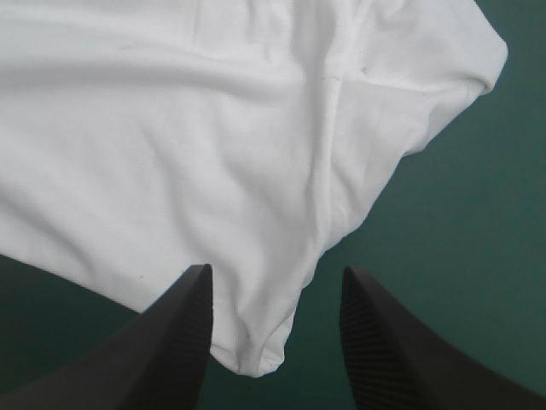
How much farther forward along the gripper's pointing direction is the T-shirt at (256, 342) than the fingertips? I need it in centimetres. No need to be exact.
11 cm
left/right + up/down from the gripper axis to the T-shirt at (256, 342)
I need it in centimetres. No need to be exact.
1 cm to the left and 11 cm down
